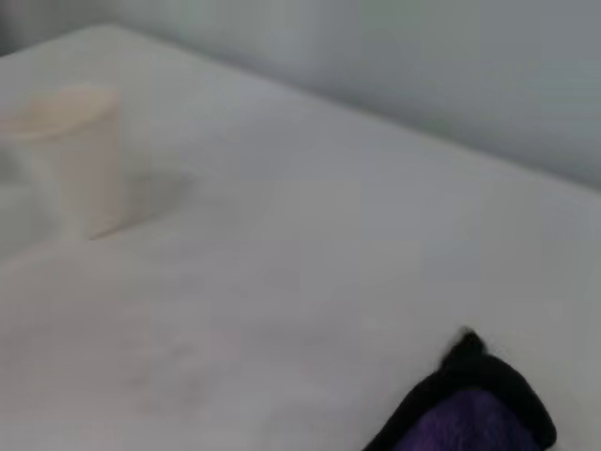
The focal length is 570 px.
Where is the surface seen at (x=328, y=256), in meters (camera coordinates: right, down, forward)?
(0.013, 0.018, 0.348)

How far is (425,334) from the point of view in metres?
0.300

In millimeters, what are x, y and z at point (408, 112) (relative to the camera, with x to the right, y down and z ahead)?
(86, -97, 484)

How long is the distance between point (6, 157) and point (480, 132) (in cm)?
38.6

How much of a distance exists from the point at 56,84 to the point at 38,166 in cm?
28.1

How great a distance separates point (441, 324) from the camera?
305 mm

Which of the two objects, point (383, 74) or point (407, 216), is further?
point (383, 74)

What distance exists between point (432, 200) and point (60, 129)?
0.771ft

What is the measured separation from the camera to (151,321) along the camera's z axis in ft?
1.032

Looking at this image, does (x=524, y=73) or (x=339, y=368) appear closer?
(x=339, y=368)

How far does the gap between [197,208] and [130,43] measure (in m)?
0.343

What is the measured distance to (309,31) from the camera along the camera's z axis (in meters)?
0.512

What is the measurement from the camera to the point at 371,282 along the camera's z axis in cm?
33.0

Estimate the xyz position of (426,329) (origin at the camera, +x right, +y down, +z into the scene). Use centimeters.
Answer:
(6.4, 5.4, 30.2)

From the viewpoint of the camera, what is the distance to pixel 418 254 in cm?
34.7

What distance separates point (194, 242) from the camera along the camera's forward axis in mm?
364

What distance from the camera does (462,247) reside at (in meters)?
0.350

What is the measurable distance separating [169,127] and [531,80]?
0.288m

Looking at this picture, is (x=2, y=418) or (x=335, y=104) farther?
(x=335, y=104)

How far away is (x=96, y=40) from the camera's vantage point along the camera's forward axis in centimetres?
66.6

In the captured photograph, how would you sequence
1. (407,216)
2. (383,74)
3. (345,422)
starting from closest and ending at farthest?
(345,422) → (407,216) → (383,74)

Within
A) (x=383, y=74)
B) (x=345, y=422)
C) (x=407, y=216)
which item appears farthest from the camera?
(x=383, y=74)

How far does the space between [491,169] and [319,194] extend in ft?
0.418
